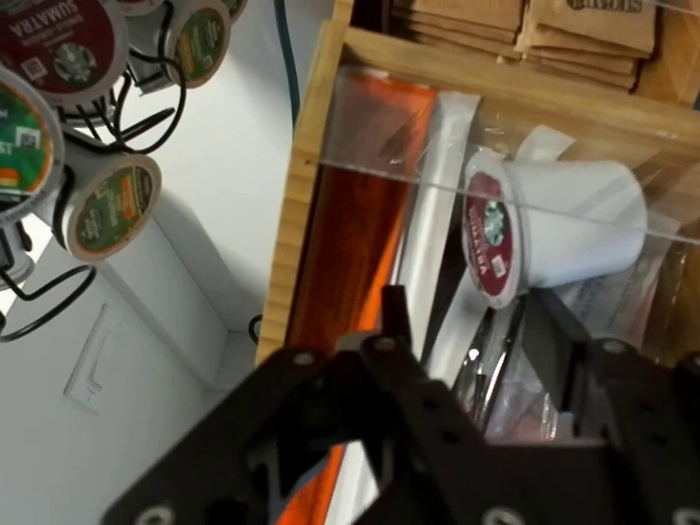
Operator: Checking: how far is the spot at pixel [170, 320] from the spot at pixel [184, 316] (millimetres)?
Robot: 39 mm
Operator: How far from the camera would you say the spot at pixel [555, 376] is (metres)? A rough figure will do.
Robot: 0.14 m
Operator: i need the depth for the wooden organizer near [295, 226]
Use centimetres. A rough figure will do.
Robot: 15 cm
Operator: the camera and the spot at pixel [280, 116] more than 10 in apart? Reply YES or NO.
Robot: YES
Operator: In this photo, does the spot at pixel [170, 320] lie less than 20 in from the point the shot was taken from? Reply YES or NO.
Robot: NO
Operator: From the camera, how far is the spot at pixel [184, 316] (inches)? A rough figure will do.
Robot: 33 in
